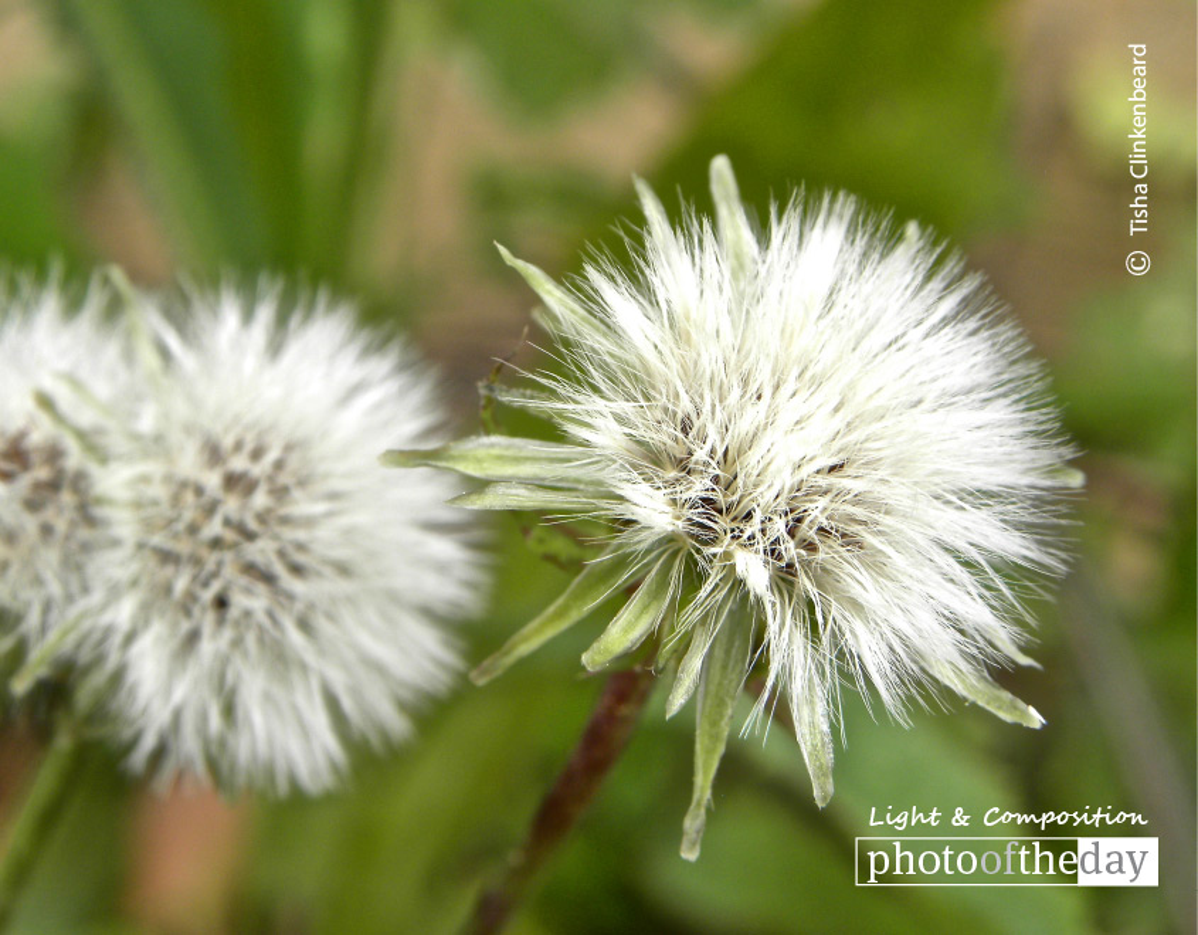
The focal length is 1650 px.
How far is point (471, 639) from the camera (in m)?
0.129
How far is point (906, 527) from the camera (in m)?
0.079
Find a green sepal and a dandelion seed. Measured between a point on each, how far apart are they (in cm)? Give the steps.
Green sepal: at (715, 721), depth ≈ 7.6 cm
Dandelion seed: at (791, 464), depth ≈ 7.8 cm
Offset in the image plane ≈ 1.2 cm
Depth offset = 7.8 − 7.6 = 0.2 cm
Distance = √(offset in the image plane² + depth offset²) = √(1.2² + 0.2²) = 1.2 cm
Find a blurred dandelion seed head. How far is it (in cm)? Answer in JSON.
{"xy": [277, 546], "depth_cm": 9.4}
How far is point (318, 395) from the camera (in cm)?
9.7
